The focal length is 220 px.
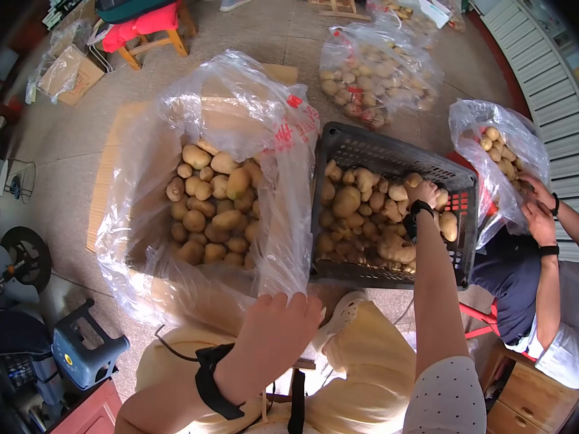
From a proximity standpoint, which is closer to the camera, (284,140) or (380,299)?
(284,140)

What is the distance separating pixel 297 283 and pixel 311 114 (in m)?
0.296

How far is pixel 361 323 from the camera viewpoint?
0.498m

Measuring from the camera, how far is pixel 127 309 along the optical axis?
376 millimetres

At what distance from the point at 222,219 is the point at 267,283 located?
19.6 centimetres

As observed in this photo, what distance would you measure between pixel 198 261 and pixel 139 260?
15.5 centimetres

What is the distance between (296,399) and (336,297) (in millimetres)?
378

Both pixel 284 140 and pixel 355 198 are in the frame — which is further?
pixel 355 198

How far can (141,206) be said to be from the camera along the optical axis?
1.330ft

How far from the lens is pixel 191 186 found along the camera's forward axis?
1.755ft

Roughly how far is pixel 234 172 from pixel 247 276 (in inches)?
10.24

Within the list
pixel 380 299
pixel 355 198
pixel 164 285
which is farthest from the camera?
pixel 380 299

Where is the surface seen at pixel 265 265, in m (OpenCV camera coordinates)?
(-0.042, 0.084, 0.379)

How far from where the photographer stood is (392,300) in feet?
2.373

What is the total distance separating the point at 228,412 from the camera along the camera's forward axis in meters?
0.150

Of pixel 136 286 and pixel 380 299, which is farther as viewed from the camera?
pixel 380 299

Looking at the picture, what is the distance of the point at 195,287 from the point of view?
357 mm

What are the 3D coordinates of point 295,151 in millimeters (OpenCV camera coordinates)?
(10, -112, 373)

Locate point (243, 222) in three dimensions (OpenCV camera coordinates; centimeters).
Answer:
(-11.2, 1.4, 53.8)

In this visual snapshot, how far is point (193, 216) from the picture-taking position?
0.496 metres

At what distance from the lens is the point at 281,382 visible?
684 mm

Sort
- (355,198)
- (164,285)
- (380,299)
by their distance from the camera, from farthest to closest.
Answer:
(380,299) → (355,198) → (164,285)

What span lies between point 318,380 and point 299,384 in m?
0.307
